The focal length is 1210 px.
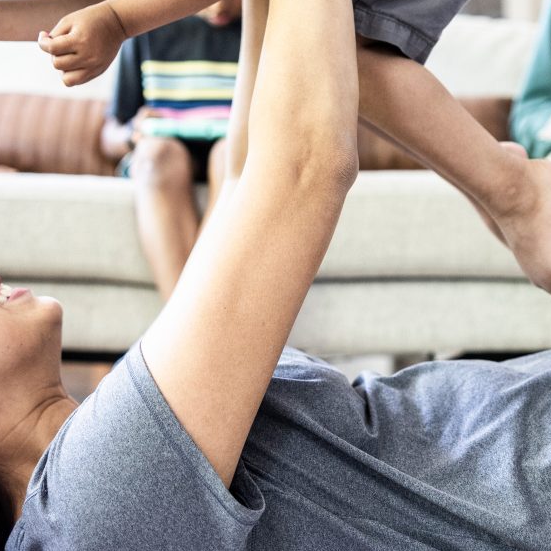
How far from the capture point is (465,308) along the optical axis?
2.31 metres

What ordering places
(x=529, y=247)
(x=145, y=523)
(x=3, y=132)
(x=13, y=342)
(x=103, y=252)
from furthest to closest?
(x=3, y=132)
(x=103, y=252)
(x=529, y=247)
(x=13, y=342)
(x=145, y=523)

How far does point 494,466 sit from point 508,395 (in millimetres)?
79

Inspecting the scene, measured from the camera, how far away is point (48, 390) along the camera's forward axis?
106 cm

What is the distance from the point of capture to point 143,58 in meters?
2.63

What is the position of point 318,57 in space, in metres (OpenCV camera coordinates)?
(0.03, -0.17, 0.95)

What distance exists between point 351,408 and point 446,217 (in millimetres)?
1307

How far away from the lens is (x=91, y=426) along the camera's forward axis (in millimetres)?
873

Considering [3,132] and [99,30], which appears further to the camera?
[3,132]

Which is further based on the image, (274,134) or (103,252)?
(103,252)

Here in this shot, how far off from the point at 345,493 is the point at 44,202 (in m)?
1.39

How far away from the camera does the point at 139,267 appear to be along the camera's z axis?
7.39 feet

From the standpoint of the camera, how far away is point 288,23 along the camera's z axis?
38.2 inches

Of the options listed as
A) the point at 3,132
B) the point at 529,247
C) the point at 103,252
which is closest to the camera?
the point at 529,247

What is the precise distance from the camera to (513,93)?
2982 millimetres

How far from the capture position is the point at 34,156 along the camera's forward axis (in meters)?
2.71

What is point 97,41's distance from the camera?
102cm

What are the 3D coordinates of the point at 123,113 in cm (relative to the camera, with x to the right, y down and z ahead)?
(-34, -37, 271)

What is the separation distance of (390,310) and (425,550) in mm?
1381

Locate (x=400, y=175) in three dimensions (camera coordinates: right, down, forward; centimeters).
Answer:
(24, -19, 232)

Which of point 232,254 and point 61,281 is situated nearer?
point 232,254

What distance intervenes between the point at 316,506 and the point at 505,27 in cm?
241

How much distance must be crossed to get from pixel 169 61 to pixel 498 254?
82 cm
